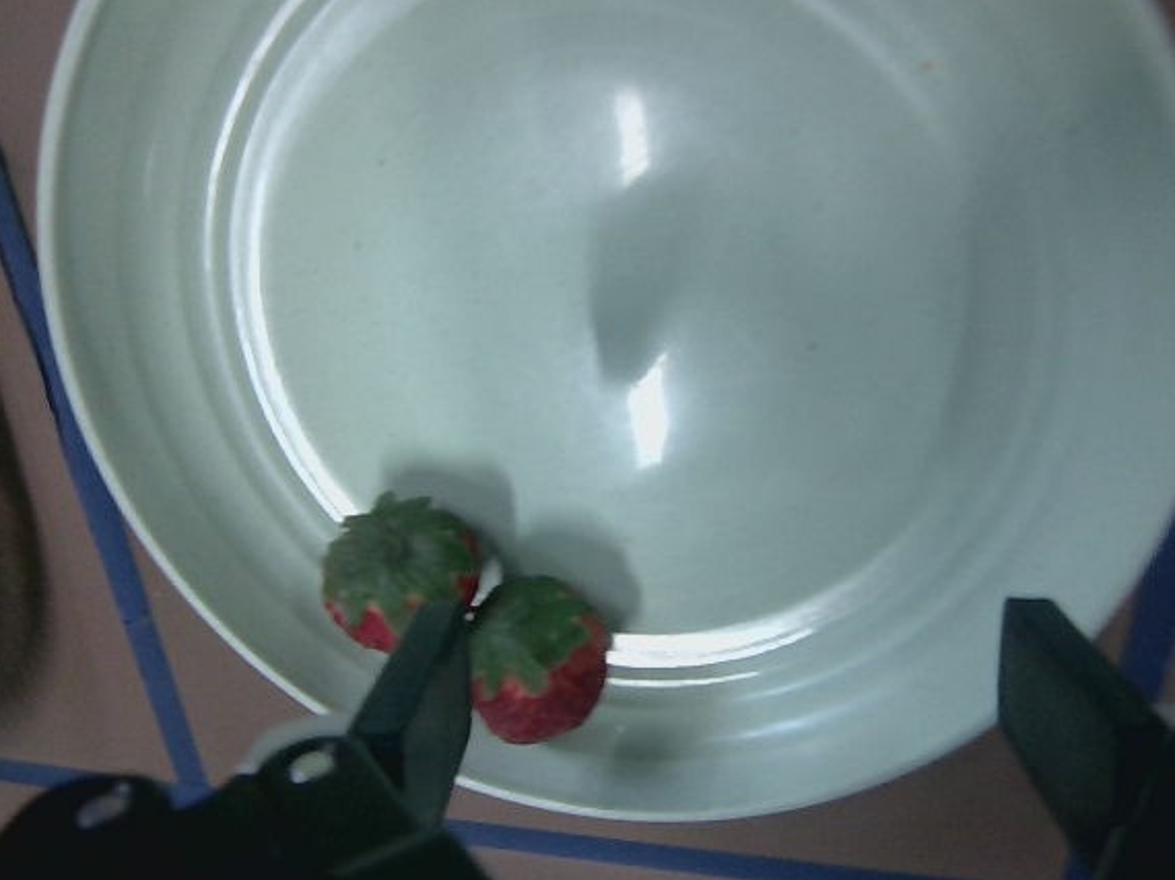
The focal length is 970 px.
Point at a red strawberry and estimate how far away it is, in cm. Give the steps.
Location: (539, 641)
Endpoints: (540, 576), (540, 740)
Size in pixels = 740 − 576 = 164 px
Physical size ≈ 3.4 cm
Depth = focal length × physical size / size in pixels = 970 × 3.4 / 164 = 20.1 cm
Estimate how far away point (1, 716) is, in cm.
27.6
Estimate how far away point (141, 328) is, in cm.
18.6
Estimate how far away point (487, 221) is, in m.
0.175
